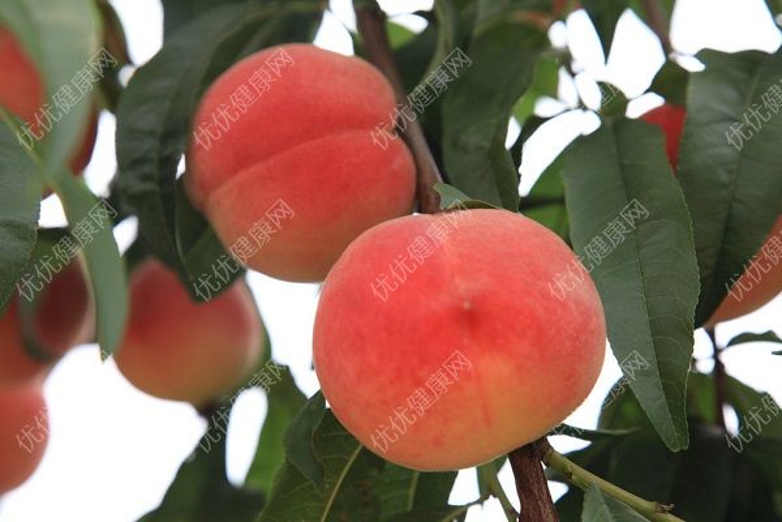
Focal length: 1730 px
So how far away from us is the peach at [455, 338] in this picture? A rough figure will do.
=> about 18 inches
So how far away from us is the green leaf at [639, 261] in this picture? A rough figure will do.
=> about 20 inches
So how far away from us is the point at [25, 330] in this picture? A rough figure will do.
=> about 27 inches
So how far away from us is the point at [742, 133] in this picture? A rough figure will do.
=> about 22 inches
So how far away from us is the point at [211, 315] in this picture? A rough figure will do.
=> about 28 inches
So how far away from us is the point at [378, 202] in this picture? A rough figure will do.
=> about 22 inches
